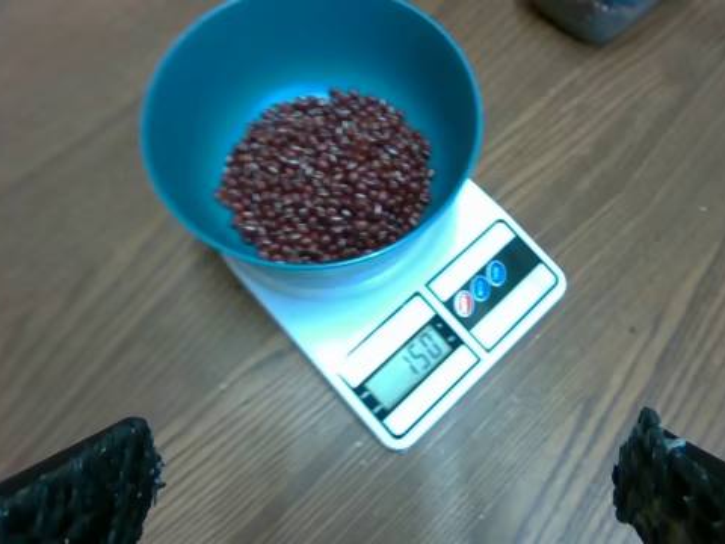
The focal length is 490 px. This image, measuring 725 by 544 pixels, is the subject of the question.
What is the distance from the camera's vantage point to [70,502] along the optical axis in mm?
75

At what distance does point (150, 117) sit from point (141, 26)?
8.21 inches

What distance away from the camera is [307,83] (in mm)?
316

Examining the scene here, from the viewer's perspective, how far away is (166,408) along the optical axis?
0.986ft

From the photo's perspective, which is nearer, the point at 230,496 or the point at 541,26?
the point at 230,496

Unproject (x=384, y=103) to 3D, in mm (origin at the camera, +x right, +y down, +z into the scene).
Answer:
(14, -106, 309)

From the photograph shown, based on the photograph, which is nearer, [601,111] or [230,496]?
[230,496]

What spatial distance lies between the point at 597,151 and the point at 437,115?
0.142 metres

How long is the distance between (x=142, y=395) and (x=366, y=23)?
25.7 cm

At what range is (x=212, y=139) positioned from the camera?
29.3 centimetres

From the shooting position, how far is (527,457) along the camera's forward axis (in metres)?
0.282

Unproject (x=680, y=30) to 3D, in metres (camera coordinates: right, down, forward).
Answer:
(0.262, -0.199, 0.383)

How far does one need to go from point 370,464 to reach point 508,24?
1.143ft

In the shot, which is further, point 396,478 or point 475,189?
point 475,189

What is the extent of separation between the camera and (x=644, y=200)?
0.334 metres

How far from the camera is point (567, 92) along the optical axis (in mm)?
366

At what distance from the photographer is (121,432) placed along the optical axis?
0.290 ft

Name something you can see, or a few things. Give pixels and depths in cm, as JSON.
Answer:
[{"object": "display", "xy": [423, 355], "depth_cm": 28.8}, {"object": "beans", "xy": [328, 173], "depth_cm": 28.1}, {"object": "scale", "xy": [518, 280], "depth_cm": 30.0}, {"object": "bowl", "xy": [215, 91], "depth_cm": 28.8}]
